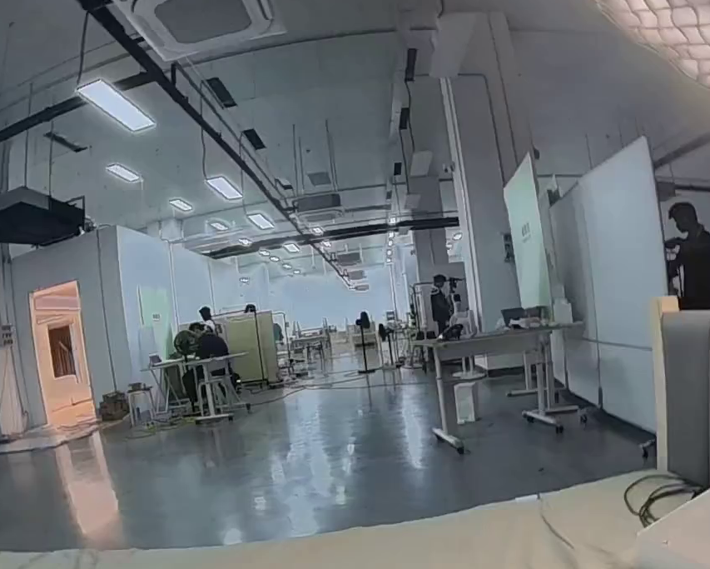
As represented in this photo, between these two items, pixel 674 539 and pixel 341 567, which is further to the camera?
pixel 341 567

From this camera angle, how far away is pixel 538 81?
21.551 feet

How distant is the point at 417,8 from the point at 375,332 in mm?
4525

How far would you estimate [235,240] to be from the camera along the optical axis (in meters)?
7.962

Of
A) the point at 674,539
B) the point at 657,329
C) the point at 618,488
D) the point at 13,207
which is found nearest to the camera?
the point at 674,539

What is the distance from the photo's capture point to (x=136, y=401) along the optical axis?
618.7cm

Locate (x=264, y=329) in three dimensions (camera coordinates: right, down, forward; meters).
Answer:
(-1.328, 0.625, 6.873)

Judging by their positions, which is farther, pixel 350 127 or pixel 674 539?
pixel 350 127

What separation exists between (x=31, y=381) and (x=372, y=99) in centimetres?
709.5

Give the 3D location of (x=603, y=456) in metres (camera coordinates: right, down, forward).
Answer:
(1.438, 0.939, 2.342)

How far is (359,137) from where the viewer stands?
8058 millimetres

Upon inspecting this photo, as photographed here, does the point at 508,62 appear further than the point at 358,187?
No

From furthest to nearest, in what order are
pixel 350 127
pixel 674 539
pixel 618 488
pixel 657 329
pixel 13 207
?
pixel 350 127, pixel 13 207, pixel 657 329, pixel 618 488, pixel 674 539

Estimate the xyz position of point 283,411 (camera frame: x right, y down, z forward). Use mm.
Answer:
(-825, 1409, 5188)

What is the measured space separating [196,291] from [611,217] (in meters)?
6.343

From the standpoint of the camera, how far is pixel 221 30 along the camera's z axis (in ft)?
11.155

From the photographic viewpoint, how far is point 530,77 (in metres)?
6.560

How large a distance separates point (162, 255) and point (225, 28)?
5.210 metres

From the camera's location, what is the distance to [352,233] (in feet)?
24.412

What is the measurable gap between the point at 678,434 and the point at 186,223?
323.50 inches

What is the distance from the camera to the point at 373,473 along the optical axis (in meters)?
2.730

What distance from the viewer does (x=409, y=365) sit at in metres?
6.720

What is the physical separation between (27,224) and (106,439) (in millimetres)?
3583
